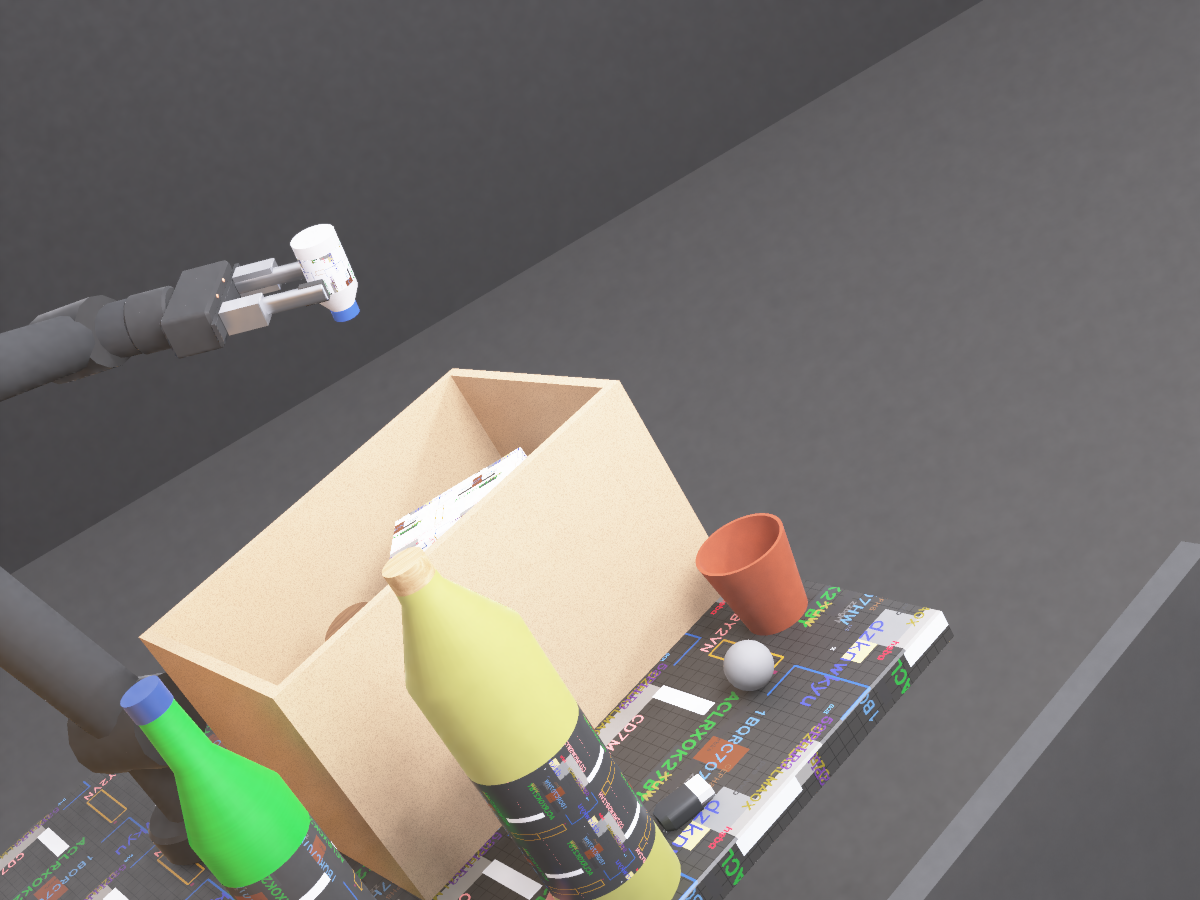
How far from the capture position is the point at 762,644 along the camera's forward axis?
1.280m

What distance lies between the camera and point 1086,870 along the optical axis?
962mm

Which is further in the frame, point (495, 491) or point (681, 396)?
point (681, 396)

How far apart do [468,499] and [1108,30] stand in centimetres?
290.0

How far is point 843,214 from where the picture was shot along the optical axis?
3634 millimetres

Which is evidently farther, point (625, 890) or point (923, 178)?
point (923, 178)

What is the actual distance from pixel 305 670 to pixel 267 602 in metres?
0.264

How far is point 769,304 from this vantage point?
343.2 cm

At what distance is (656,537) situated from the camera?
137.2 centimetres

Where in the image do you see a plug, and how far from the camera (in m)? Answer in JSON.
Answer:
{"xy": [683, 803], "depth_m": 1.189}

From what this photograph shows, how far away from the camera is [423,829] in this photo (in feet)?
4.126

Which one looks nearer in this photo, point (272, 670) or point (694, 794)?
point (694, 794)

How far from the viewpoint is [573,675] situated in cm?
133.2

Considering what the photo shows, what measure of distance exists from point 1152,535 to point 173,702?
1.524m

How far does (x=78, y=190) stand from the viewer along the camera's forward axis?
4042 millimetres

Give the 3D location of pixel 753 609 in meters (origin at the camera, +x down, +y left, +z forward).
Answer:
(0.129, -0.124, 1.320)

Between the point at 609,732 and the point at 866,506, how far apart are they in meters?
1.357

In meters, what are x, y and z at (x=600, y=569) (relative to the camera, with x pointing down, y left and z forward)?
(0.098, 0.000, 1.340)
